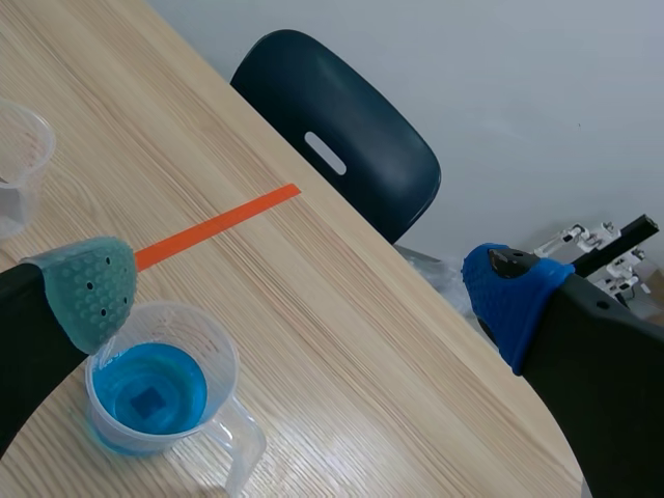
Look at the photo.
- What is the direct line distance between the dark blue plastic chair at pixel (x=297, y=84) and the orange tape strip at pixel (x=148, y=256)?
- 472 millimetres
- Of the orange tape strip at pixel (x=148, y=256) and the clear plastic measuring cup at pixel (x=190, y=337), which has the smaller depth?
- the clear plastic measuring cup
